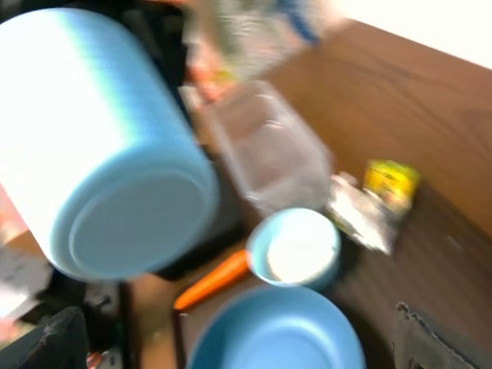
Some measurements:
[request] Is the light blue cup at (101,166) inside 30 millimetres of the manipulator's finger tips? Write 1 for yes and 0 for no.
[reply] 0
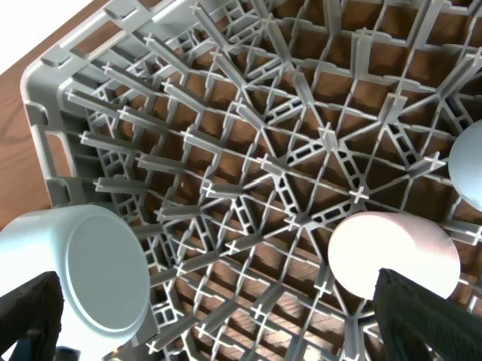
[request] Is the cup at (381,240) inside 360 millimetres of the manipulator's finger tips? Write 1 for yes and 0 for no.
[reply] 1
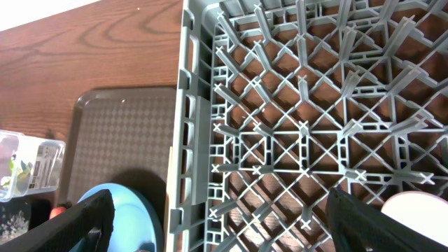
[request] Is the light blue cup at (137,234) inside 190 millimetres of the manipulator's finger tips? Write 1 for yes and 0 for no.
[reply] 0
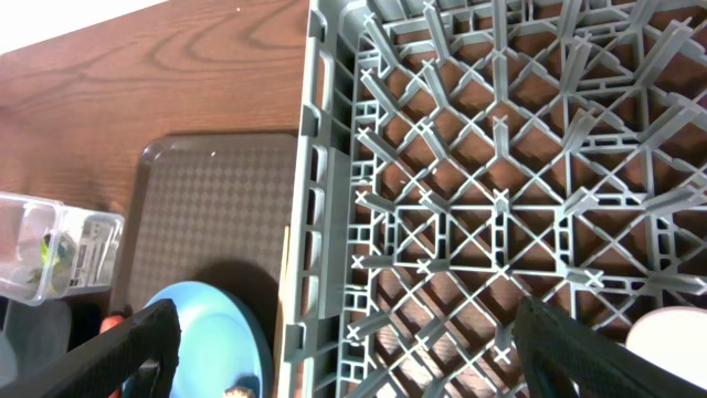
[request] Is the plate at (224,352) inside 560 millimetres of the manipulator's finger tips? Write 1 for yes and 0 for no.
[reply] 1
